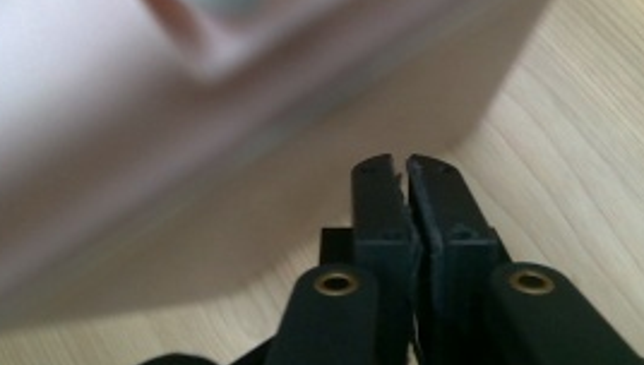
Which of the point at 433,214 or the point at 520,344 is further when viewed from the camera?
the point at 433,214

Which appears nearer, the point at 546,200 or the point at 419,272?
the point at 419,272

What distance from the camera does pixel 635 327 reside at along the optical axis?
6.97 inches

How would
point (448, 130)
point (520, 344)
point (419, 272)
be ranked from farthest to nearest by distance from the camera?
1. point (448, 130)
2. point (419, 272)
3. point (520, 344)

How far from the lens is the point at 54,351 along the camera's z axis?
0.675 feet

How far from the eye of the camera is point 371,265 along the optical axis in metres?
0.078

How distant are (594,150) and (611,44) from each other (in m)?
0.044

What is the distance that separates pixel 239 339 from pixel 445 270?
13.7 centimetres

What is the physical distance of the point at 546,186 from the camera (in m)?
0.190

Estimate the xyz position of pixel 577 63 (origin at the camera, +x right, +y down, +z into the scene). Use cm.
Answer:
(10.1, -4.7, 19.7)

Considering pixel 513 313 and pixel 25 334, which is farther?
pixel 25 334

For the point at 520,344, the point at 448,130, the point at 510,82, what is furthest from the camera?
the point at 510,82

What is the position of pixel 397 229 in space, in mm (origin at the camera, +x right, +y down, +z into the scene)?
(12, 7, 80)

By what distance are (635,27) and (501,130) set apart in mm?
69

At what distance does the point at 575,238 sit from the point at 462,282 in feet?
0.428

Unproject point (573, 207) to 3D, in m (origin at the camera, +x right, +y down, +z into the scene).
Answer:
(0.093, 0.009, 0.187)

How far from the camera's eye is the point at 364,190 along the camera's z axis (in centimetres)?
9.3

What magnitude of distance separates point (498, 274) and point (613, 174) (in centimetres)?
14.4

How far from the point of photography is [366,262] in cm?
7.8

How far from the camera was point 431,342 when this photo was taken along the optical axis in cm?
7.9

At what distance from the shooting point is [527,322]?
0.061 metres

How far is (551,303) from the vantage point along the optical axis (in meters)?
0.064

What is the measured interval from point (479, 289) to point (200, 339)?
14.5 cm
